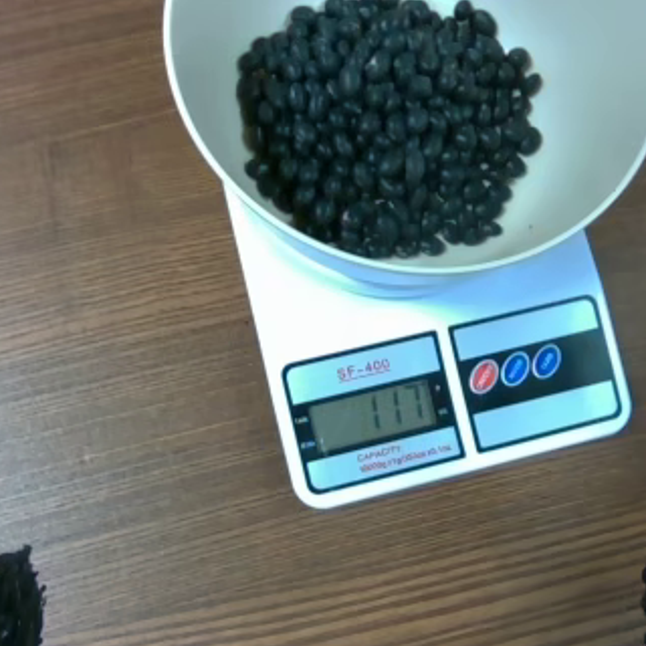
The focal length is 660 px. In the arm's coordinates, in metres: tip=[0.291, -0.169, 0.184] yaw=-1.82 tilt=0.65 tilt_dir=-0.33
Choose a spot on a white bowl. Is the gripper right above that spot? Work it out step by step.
White bowl: at (592, 39)
Where the gripper would land: (331, 527)
Offset right in the picture ≈ 0.097 m
Offset up in the picture ≈ 0.188 m
Picture right, in the arm's axes = (cos(yaw), sin(yaw)) = (cos(-1.82), sin(-1.82)) = (-0.247, -0.969)
Picture up, in the arm's axes = (-sin(yaw), cos(yaw)) = (0.969, -0.247)
Move = offset right × picture right + offset up × picture up = 0.097 × (-0.247, -0.969) + 0.188 × (0.969, -0.247) = (0.158, -0.140) m
Target = tip + move = (0.291, -0.169) + (0.158, -0.140) = (0.449, -0.309) m
Length of the move = √(0.158² + (-0.140)²) = 0.211 m
Lined up (within 0.02 m)? 0.211 ≥ 0.02, so no
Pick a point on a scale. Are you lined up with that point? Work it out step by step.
Scale: at (449, 382)
Where the gripper would land: (331, 527)
Offset right in the picture ≈ 0.048 m
Offset up in the picture ≈ 0.061 m
Picture right, in the arm's axes = (cos(yaw), sin(yaw)) = (cos(-1.82), sin(-1.82)) = (-0.247, -0.969)
Picture up, in the arm's axes = (-sin(yaw), cos(yaw)) = (0.969, -0.247)
Move = offset right × picture right + offset up × picture up = 0.048 × (-0.247, -0.969) + 0.061 × (0.969, -0.247) = (0.047, -0.062) m
Target = tip + move = (0.291, -0.169) + (0.047, -0.062) = (0.338, -0.231) m
Length of the move = √(0.047² + (-0.062)²) = 0.078 m
Lined up (within 0.02 m)? 0.078 ≥ 0.02, so no
